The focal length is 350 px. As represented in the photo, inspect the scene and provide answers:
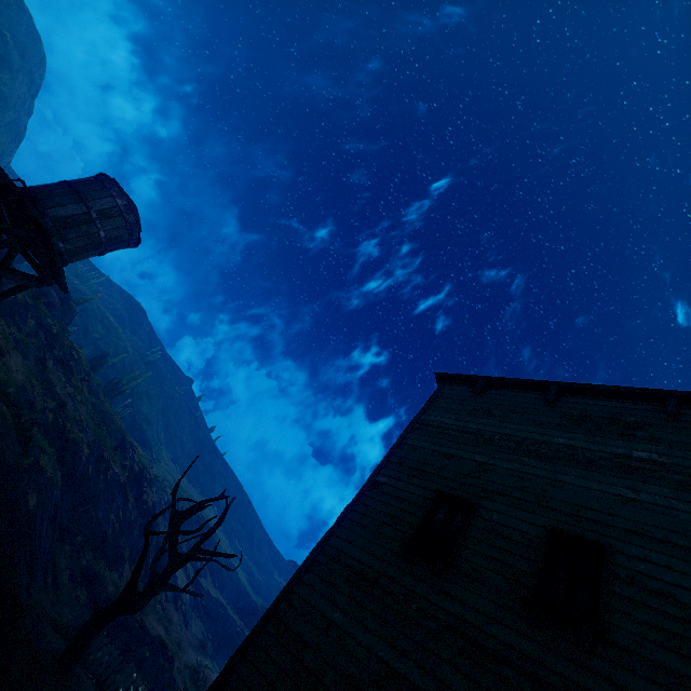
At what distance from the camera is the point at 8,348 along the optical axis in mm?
18047

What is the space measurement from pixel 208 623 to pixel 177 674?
22.5 metres

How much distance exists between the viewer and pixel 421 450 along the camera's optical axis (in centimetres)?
830

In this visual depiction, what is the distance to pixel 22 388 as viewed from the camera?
1719 centimetres

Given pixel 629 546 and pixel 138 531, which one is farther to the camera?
pixel 138 531

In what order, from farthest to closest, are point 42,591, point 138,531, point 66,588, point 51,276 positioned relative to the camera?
point 138,531
point 66,588
point 42,591
point 51,276

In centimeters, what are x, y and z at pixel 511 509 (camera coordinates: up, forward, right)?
(-296, 625, 300)

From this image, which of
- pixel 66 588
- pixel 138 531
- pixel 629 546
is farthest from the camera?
pixel 138 531

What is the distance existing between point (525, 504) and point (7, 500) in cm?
1445

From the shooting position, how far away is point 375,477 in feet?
26.0

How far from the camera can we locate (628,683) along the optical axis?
3918 millimetres

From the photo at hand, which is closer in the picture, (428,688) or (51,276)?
(428,688)

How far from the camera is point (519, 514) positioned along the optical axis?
240 inches

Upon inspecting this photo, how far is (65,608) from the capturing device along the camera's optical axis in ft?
48.5

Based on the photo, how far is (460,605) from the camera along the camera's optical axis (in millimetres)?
5145

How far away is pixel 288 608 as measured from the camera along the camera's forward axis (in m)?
5.88

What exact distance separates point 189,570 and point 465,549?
44.9m

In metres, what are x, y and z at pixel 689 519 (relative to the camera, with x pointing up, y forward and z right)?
(-2.63, 5.21, 5.19)

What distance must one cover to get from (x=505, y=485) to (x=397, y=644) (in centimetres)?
334

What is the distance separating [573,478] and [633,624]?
7.79 ft

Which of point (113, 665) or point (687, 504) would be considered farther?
point (113, 665)

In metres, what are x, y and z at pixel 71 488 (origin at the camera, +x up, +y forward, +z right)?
(-7.67, 18.53, -14.68)

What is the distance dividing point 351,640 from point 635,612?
384 cm
